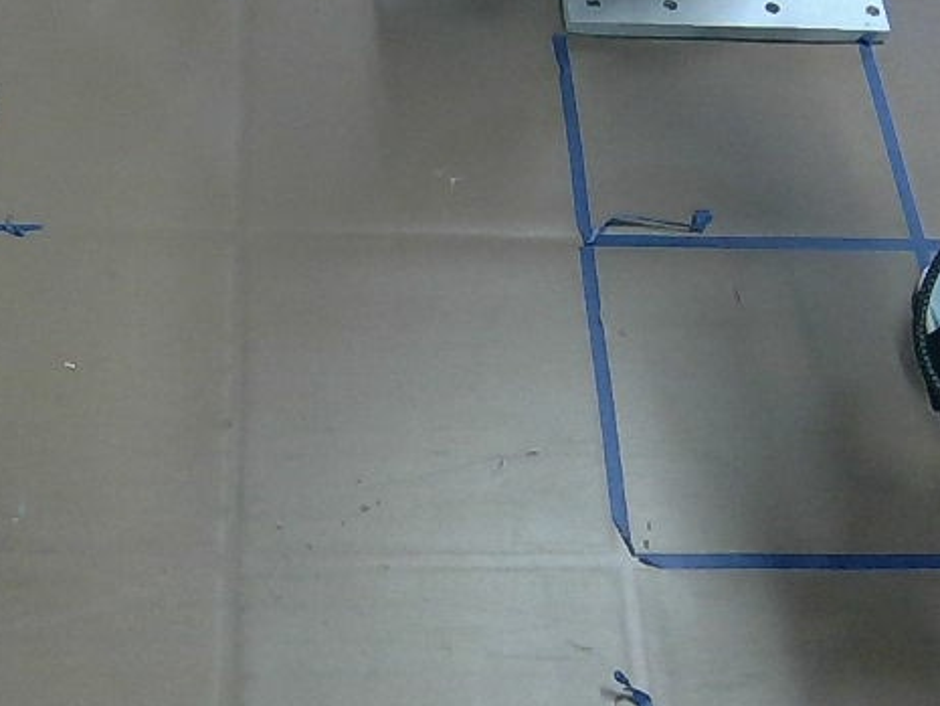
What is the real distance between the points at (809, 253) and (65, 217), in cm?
52.0
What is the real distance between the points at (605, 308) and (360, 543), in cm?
24.0
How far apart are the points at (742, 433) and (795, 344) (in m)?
0.08
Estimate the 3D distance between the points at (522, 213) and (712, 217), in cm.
13.5
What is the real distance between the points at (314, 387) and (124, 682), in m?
0.22
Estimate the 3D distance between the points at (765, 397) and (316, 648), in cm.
34.3
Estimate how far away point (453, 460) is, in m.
0.90
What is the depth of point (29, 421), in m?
0.90
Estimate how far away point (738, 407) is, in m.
0.92
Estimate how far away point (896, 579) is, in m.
0.87
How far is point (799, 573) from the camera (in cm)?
86.7
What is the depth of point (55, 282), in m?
0.95
